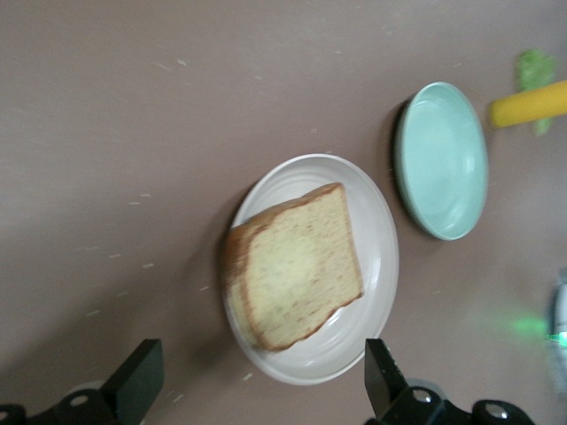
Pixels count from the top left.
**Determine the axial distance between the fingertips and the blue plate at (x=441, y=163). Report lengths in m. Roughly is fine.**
About 0.31 metres.

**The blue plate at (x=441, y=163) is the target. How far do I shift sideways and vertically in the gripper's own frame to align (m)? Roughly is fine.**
Right 0.22 metres; up 0.11 metres.

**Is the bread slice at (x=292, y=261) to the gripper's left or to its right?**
Right.

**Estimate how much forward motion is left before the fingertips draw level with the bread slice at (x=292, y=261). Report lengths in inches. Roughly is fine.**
About 4 inches.

